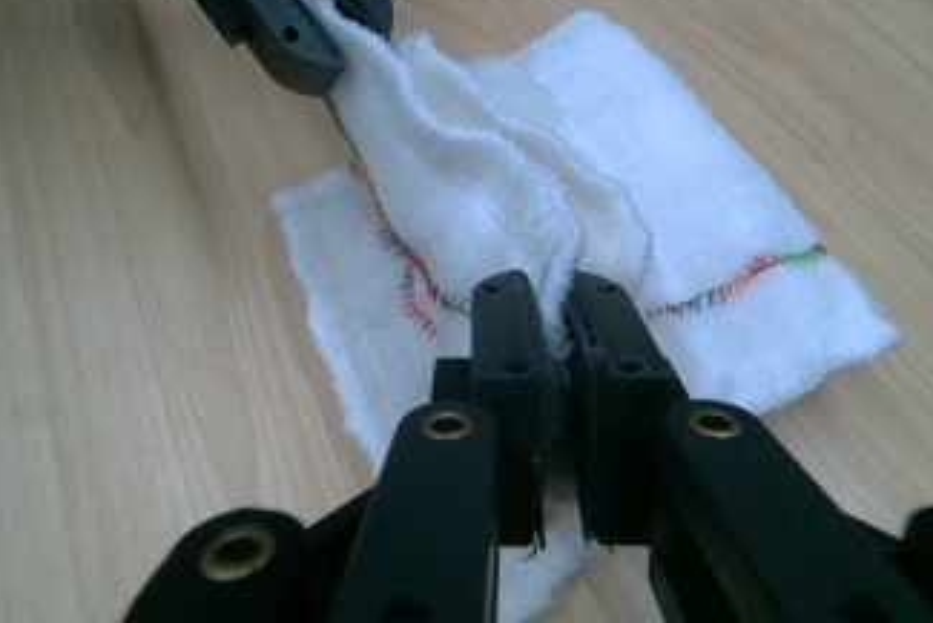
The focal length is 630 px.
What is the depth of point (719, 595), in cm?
6.4
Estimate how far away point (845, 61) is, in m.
0.252
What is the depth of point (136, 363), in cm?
16.9
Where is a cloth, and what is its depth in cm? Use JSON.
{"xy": [518, 147], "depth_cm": 11.3}
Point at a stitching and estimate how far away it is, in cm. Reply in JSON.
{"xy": [710, 300], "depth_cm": 13.8}
